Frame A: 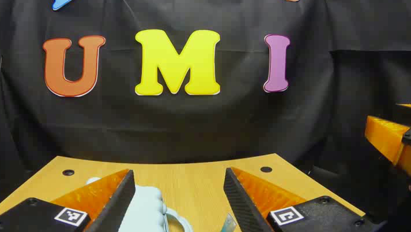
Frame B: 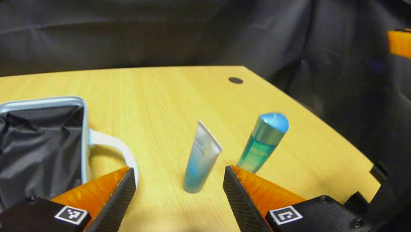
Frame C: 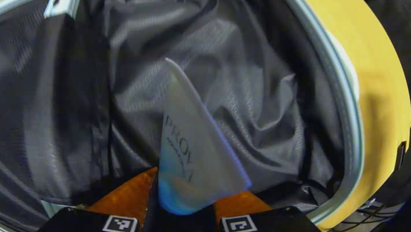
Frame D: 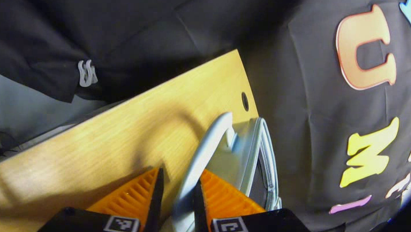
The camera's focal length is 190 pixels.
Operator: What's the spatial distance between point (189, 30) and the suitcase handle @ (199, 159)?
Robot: 496 millimetres
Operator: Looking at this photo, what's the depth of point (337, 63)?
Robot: 434 millimetres
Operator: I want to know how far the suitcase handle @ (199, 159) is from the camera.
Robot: 119 millimetres
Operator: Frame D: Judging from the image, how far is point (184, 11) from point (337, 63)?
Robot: 500 millimetres
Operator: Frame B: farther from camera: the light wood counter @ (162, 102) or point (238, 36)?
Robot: point (238, 36)
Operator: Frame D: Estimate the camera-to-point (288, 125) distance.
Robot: 578 millimetres
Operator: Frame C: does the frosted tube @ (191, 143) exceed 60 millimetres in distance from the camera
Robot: yep
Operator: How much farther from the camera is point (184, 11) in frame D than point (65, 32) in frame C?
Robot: 359 millimetres
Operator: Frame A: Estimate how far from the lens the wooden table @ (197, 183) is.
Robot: 620 millimetres
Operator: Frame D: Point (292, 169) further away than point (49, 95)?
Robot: yep
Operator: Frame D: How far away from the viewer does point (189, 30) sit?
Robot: 494 millimetres
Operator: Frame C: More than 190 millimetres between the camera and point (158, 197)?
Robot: nope
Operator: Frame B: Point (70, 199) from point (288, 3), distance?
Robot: 882 millimetres
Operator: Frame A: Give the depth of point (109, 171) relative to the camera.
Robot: 620 millimetres
